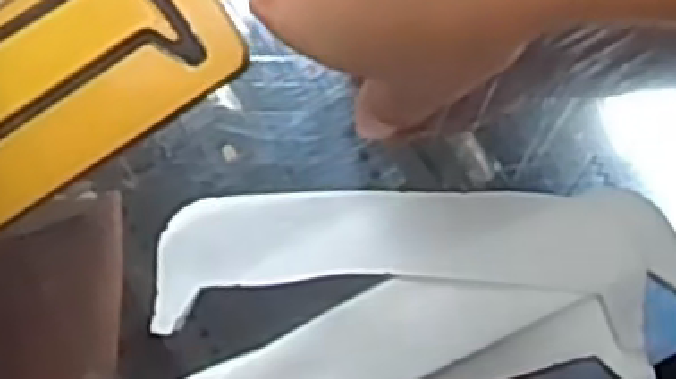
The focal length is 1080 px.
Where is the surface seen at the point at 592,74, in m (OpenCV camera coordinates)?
(0.096, -0.044, 0.406)

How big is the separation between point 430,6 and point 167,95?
17.8 cm

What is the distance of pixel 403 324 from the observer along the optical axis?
403 mm

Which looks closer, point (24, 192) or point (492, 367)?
point (492, 367)

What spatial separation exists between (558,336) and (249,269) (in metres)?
0.123

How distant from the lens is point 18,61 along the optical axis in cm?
44.2

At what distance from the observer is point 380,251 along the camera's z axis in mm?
413

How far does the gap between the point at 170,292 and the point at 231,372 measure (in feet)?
0.136

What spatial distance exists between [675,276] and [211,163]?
187mm

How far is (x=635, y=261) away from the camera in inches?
15.51

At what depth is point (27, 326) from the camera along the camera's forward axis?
62.9cm

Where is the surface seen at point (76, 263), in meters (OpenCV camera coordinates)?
(-0.150, 0.043, 0.634)

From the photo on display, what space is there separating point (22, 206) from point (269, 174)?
101mm

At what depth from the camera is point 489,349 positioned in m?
0.401

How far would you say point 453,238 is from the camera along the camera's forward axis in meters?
0.406

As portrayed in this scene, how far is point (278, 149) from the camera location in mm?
436

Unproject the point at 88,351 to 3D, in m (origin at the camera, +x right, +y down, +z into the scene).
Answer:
(-0.142, 0.093, 0.629)

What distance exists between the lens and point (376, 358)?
406mm

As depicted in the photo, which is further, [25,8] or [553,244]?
[25,8]

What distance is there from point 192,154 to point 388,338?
110 millimetres

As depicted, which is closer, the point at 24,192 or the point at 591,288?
the point at 591,288
